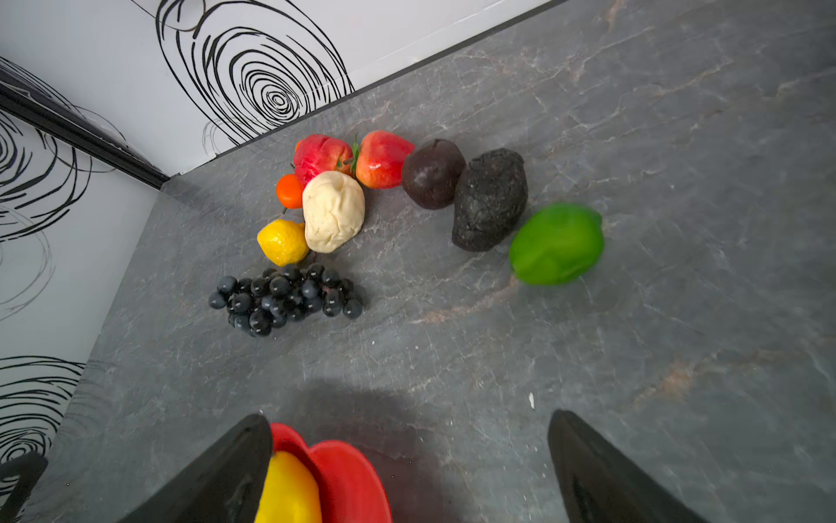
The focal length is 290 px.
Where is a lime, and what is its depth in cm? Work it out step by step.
Pixel: (557, 244)
Edges: (557, 204), (557, 284)
Apparent span = 284 − 204 = 80 px
True span ≈ 5.2 cm
Depth = focal length × true span ÷ apparent span = 290 × 5.2 ÷ 80 = 18.9 cm
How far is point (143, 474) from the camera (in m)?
0.364
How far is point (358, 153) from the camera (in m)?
0.322
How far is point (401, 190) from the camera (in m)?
0.338
